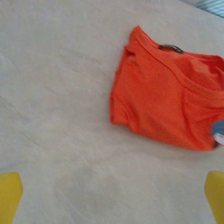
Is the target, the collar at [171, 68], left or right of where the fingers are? right
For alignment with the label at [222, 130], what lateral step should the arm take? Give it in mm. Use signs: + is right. 165
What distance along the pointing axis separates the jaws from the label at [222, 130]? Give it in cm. 16.2
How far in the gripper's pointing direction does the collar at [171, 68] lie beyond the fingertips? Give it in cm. 22.0
